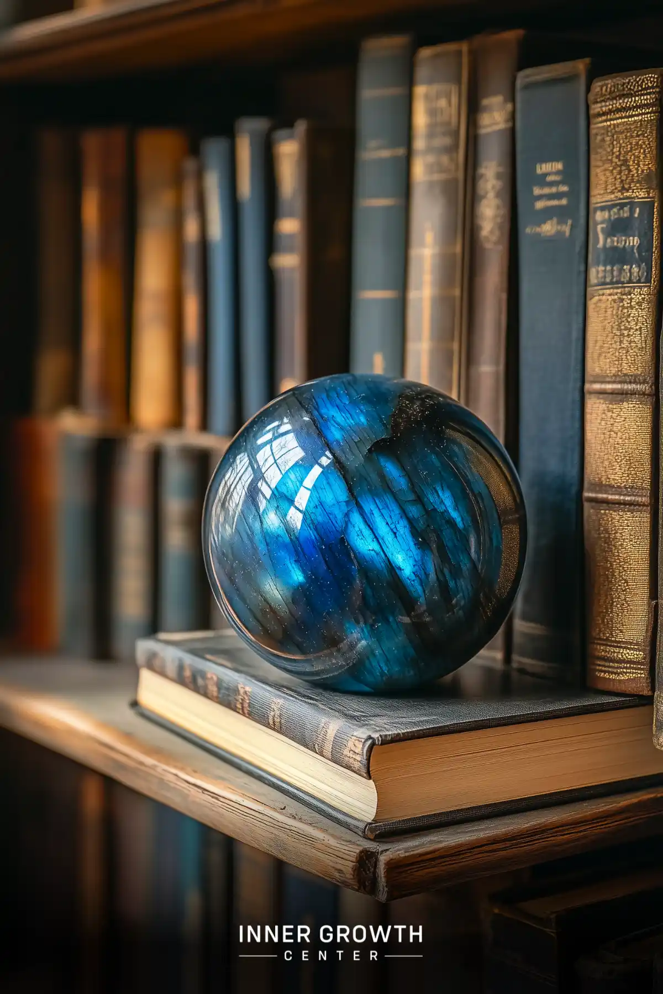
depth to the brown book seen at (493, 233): 635 mm
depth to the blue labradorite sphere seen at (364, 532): 551 mm
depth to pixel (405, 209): 672 mm
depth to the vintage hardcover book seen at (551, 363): 620 mm
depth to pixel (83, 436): 809 mm
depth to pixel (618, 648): 598 mm
